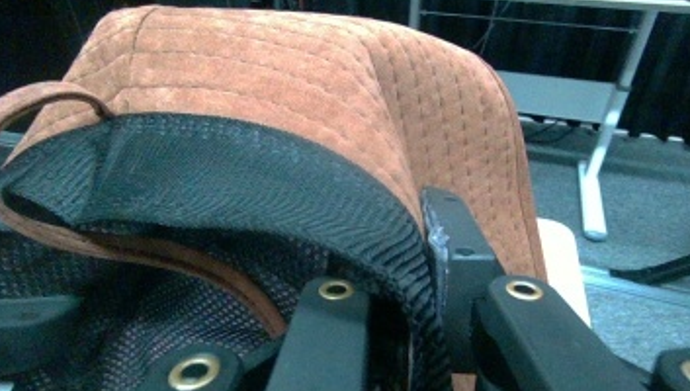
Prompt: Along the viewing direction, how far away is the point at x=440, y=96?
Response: Approx. 16.4 centimeters.

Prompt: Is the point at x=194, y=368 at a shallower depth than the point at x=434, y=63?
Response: Yes.

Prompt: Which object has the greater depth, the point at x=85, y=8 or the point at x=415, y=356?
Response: The point at x=85, y=8.

